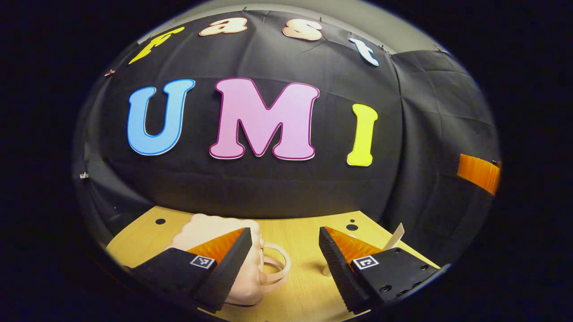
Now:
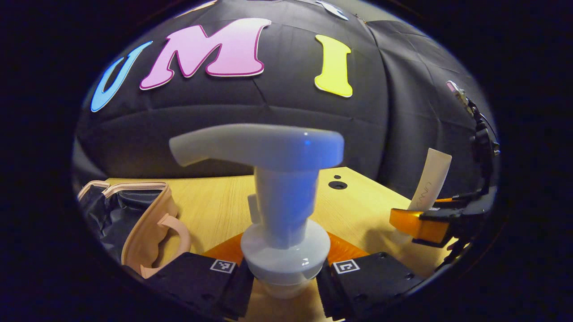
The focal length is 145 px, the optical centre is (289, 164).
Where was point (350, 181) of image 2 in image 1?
[360, 224]
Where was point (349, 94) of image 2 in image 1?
[369, 162]
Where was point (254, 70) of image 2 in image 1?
[308, 155]
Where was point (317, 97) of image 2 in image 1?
[347, 171]
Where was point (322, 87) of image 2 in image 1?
[351, 163]
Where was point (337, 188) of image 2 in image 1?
[351, 229]
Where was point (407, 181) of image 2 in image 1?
[403, 219]
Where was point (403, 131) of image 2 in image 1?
[406, 183]
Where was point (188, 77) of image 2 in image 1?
[259, 156]
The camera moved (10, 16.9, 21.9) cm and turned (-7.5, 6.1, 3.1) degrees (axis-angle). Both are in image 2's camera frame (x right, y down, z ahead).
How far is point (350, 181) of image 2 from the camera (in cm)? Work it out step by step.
Match in image 1: (360, 224)
Lens distortion: too large to triangulate
Estimated depth ≈ 43.2 cm
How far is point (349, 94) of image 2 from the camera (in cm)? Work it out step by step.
Match in image 1: (369, 162)
Lens distortion: too large to triangulate
Estimated depth ≈ 41.6 cm
